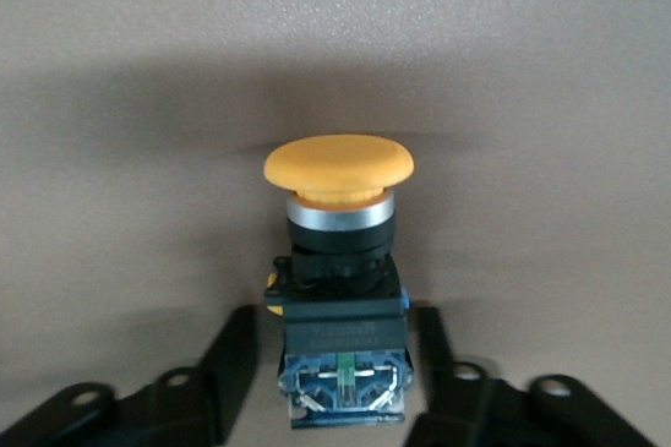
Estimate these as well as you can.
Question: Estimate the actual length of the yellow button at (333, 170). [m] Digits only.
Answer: 0.040

